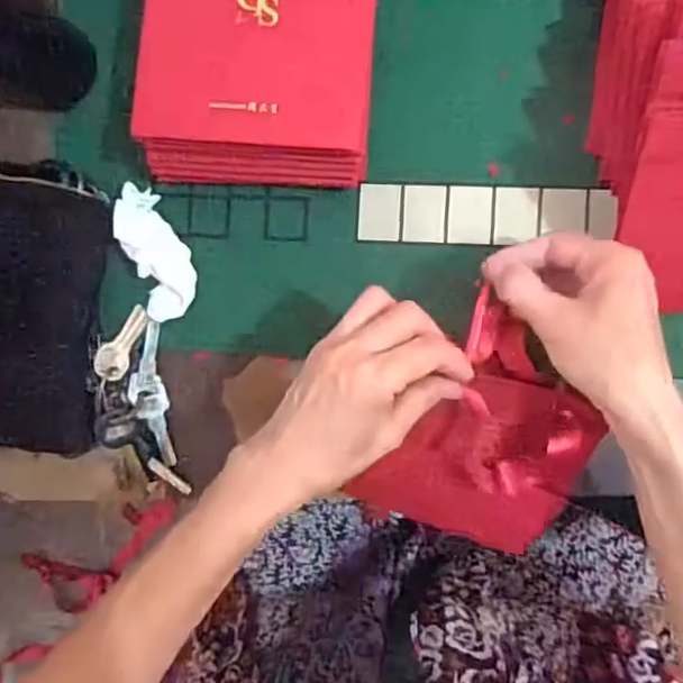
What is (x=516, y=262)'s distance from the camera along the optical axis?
381mm

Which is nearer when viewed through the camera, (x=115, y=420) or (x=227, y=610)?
(x=115, y=420)

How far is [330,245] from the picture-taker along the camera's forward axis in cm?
47.0

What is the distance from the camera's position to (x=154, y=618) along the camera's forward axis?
0.36 metres

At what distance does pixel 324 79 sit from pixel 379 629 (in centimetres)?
37.0

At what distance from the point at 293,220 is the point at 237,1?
14.2 cm

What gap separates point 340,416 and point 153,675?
17.8 cm

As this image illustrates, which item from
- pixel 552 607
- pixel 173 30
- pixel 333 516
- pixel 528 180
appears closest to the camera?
pixel 173 30

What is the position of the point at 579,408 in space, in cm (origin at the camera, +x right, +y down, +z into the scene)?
(14.4, 4.1, 40.3)

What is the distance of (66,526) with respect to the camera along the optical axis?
1.03 m

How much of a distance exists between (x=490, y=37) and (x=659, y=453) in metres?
0.30

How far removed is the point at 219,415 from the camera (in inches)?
19.43

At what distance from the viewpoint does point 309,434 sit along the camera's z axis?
0.36 m

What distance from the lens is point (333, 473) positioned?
1.202 ft

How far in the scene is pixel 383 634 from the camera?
0.46 meters

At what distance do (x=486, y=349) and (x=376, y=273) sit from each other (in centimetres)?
10.3

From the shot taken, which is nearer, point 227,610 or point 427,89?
point 427,89

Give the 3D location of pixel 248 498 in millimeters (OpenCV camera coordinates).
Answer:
(-51, 85, 362)

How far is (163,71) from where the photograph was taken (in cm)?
40.1

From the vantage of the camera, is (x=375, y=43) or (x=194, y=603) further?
(x=375, y=43)

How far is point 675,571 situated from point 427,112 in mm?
323

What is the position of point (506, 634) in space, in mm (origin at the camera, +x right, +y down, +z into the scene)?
(120, 213, 482)

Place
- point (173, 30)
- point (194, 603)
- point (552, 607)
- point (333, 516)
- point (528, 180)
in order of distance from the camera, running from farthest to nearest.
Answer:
point (333, 516) → point (552, 607) → point (528, 180) → point (173, 30) → point (194, 603)
